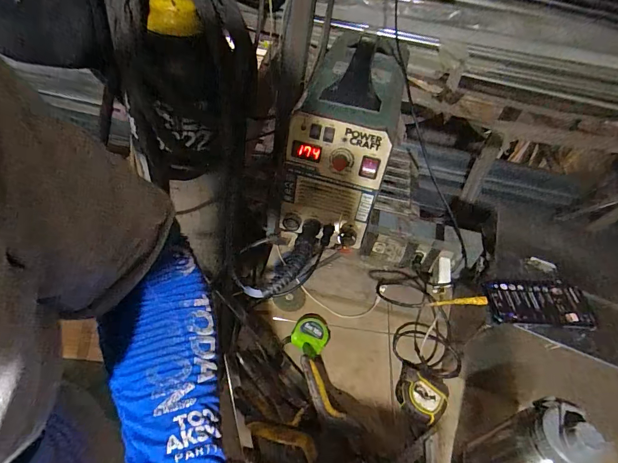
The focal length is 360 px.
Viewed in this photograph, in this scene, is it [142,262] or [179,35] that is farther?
[179,35]

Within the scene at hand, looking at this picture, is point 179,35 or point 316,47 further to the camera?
point 316,47

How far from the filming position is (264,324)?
2.388ft

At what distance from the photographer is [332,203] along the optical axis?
1.967 ft

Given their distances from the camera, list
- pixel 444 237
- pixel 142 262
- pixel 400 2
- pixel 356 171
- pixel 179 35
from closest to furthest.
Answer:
pixel 142 262 < pixel 356 171 < pixel 179 35 < pixel 444 237 < pixel 400 2

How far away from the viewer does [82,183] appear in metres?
0.230

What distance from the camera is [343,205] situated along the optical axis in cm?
59.7

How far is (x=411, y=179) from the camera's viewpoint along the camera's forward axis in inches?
32.87

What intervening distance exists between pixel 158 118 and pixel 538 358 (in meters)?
0.748

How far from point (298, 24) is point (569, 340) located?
2.831 feet

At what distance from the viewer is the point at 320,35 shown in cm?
79.8

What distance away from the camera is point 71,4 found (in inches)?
21.07

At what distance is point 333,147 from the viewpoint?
537 millimetres

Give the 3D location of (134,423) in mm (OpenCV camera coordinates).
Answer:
(-131, 144, 270)

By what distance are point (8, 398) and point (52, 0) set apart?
0.613 m

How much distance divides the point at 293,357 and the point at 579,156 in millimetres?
2449

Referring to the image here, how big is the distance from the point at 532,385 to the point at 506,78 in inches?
25.59

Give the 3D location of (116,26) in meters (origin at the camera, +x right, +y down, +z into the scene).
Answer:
(-0.298, -0.317, 0.558)

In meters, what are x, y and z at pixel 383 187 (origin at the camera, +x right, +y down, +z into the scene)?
(0.164, -0.097, 0.795)

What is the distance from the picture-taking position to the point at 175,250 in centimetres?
31.9

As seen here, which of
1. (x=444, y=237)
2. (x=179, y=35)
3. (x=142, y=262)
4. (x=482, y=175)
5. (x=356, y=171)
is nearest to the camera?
(x=142, y=262)

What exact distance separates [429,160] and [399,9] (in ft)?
2.923
